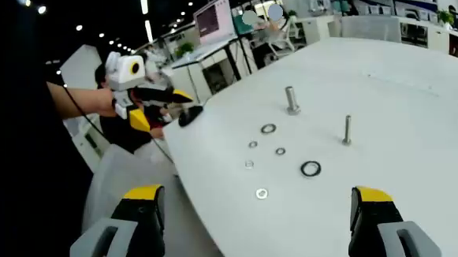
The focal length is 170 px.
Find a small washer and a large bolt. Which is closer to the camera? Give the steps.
Small washer: pixel (308, 164), depth ≈ 25.9 cm
Large bolt: pixel (294, 109), depth ≈ 37.5 cm
Comparison: 25.9 < 37.5
Closer to the camera: small washer
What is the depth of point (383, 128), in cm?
25.4
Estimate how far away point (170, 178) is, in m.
0.33
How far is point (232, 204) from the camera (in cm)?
23.7
